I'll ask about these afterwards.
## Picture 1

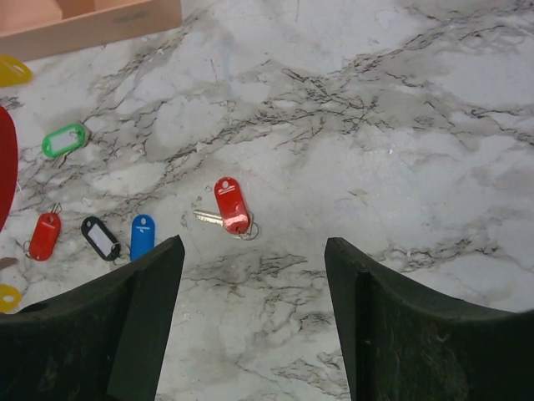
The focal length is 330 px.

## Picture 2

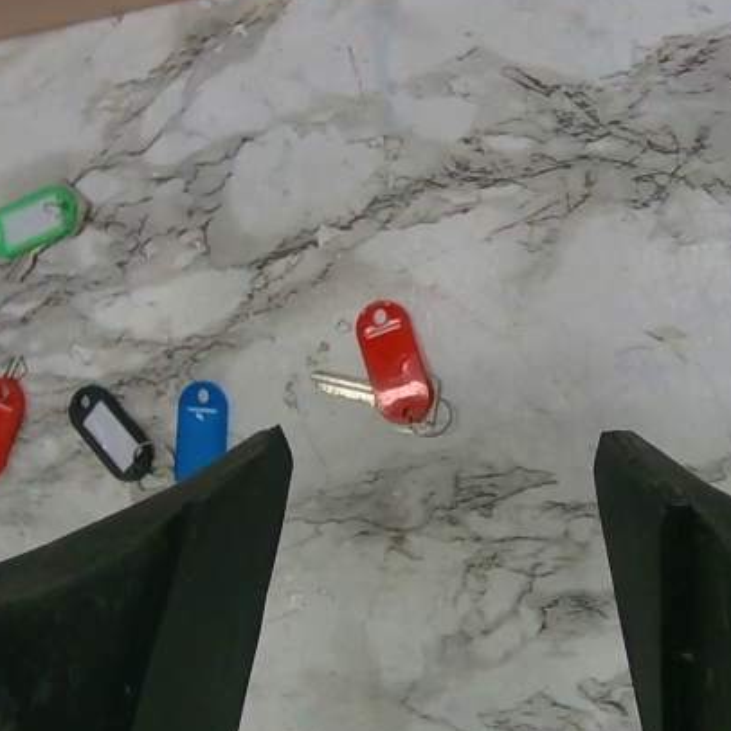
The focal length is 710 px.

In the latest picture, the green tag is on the left.
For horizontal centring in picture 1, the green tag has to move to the right.
